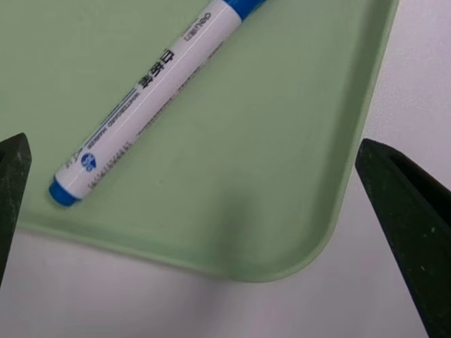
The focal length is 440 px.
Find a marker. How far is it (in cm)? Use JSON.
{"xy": [177, 63], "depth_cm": 17.7}
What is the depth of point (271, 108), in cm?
19.0
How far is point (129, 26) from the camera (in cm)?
19.1
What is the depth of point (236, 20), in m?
0.175
